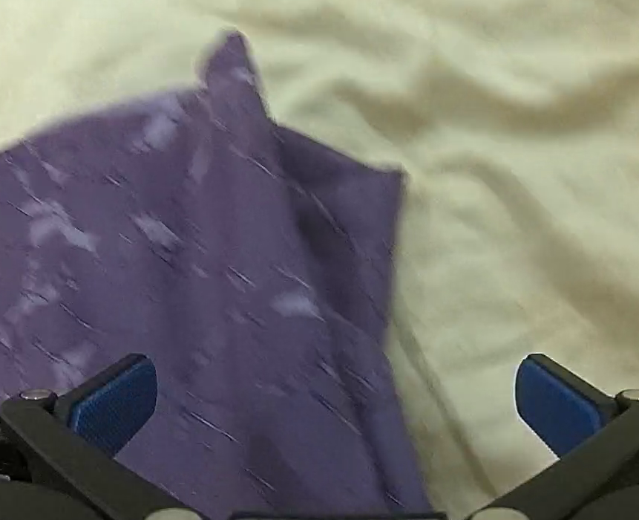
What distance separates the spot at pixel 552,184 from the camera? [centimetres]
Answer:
21.2 cm
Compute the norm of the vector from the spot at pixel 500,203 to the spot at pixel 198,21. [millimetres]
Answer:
201 mm
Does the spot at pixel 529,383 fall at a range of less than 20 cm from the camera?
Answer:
yes
